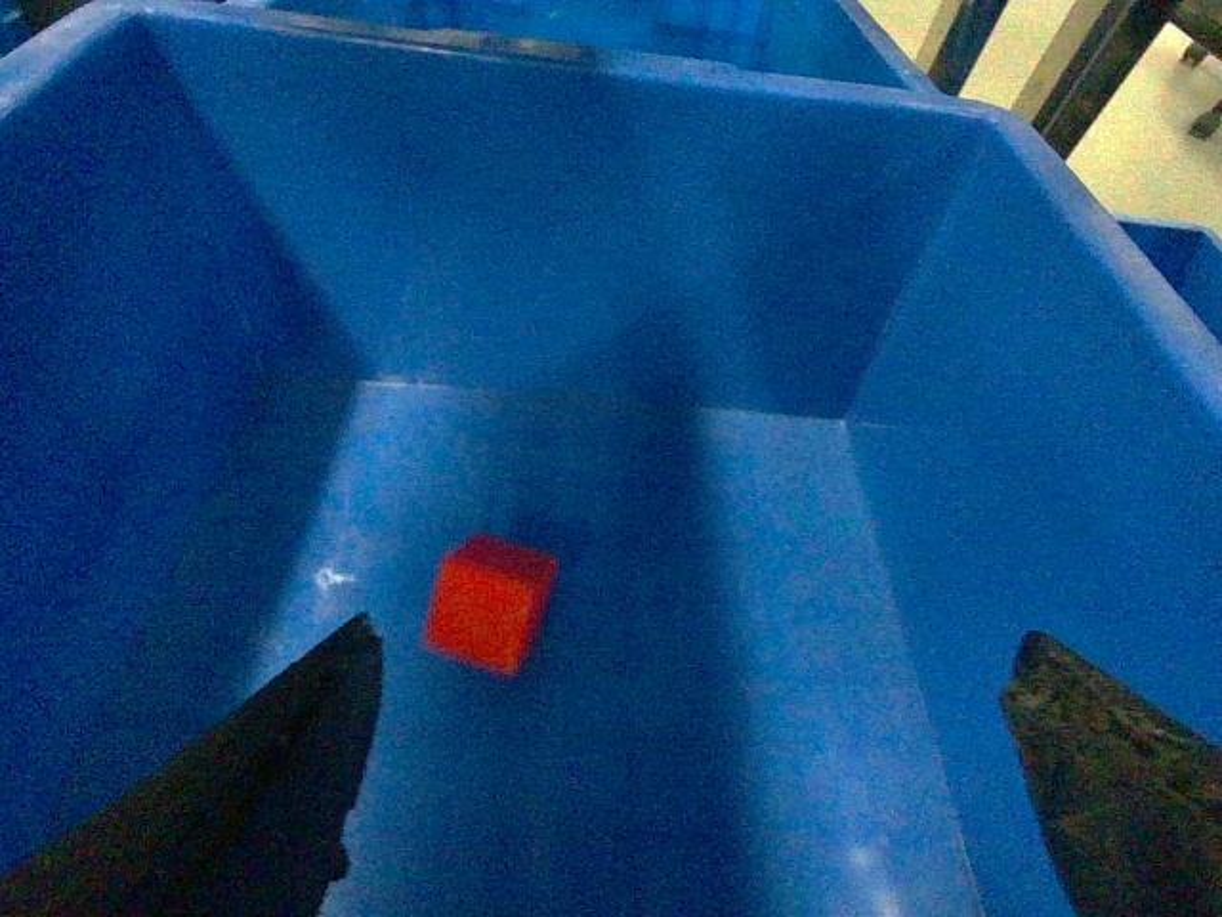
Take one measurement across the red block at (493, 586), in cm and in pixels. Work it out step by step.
Real span ≈ 4.6 cm
Edges: (470, 662), (507, 543)
Span in the image = √((507 − 470)² + (662 − 543)²) = 125 px
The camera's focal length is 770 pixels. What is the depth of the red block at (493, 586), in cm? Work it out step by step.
Distance = focal length × real span ÷ span in the image = 770 × 4.6 ÷ 125 = 28.3 cm
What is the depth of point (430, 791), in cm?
26.8
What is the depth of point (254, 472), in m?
0.350
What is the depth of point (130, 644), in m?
0.285
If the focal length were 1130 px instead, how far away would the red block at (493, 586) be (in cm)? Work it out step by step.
Distance = focal length × real span ÷ span in the image = 1130 × 4.6 ÷ 125 = 41.6 cm
